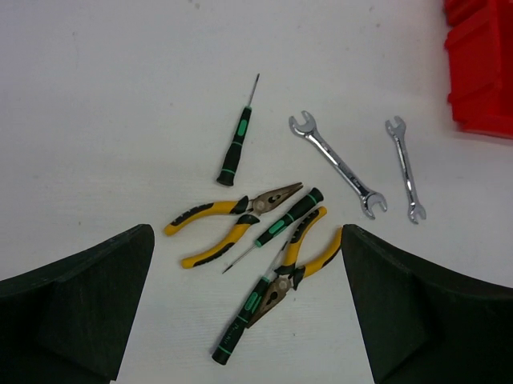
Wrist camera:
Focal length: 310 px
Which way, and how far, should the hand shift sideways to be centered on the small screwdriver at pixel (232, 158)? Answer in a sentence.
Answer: Laterally, the small screwdriver at pixel (232, 158) lies away from the gripper tips by 2.2 cm left.
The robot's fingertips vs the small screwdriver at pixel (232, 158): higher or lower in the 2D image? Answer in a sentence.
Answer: In the 2D image, the robot's fingertips appear lower than the small screwdriver at pixel (232, 158).
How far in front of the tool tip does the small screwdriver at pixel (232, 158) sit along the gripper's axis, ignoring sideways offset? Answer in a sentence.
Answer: The fingertips would draw even with the small screwdriver at pixel (232, 158) after a forward move of 17.3 cm.
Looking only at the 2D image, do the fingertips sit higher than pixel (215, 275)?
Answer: Yep.
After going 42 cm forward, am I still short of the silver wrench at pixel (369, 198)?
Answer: Nope
